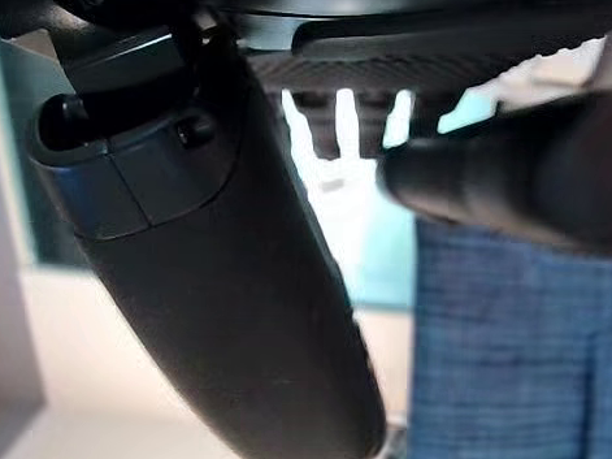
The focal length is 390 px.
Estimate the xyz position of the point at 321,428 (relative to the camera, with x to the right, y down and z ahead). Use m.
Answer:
(0.003, 0.042, 0.084)

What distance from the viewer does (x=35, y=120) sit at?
0.201 feet

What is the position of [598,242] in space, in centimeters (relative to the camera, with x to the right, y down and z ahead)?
(5.2, 0.2, 6.8)

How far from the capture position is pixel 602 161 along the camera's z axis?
59mm

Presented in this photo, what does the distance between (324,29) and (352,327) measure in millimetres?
57

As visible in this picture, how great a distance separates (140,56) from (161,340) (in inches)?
1.82

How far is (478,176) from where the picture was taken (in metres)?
0.088

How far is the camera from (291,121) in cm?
11.4

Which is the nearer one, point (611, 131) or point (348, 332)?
point (611, 131)

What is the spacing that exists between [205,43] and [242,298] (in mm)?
41

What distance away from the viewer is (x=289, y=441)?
0.083m

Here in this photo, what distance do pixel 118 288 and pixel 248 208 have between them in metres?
0.026

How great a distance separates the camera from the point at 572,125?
0.060 m

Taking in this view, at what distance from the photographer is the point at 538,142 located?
0.069m

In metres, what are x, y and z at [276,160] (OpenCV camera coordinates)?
(-0.005, -0.012, 0.065)

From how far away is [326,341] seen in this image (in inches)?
2.97

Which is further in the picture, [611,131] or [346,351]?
[346,351]

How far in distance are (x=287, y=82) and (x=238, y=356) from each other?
0.190 feet

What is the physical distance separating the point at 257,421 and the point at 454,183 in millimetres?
72

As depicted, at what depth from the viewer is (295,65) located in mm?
76
